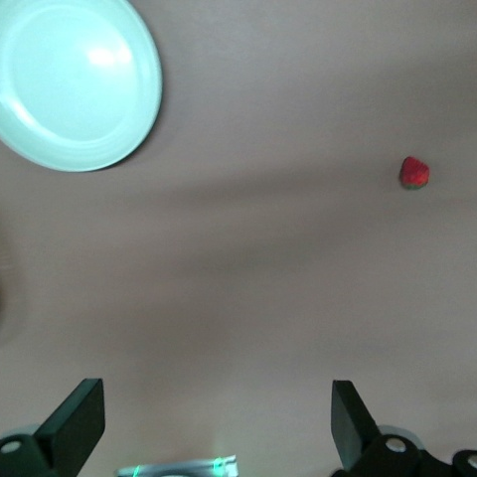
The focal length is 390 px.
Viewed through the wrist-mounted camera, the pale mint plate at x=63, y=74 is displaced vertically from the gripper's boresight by 224 millimeters up.
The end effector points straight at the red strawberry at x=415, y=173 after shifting 211 millimeters right and 118 millimeters up.
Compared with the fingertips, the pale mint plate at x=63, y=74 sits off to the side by 187 millimeters left.
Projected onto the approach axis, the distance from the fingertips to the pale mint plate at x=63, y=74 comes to 273 millimeters.
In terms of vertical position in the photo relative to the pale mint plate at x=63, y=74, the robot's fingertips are further down.
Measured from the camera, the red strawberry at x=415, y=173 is 448 millimeters away.
